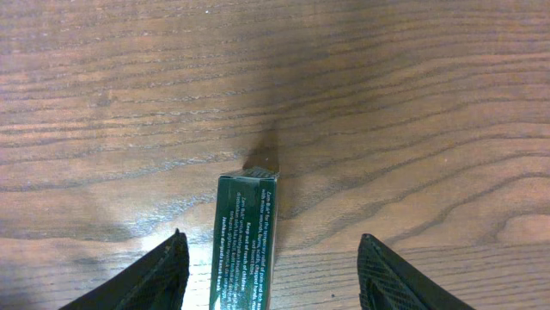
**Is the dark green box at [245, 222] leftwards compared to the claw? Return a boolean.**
True

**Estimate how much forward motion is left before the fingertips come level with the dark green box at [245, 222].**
1.8 centimetres.

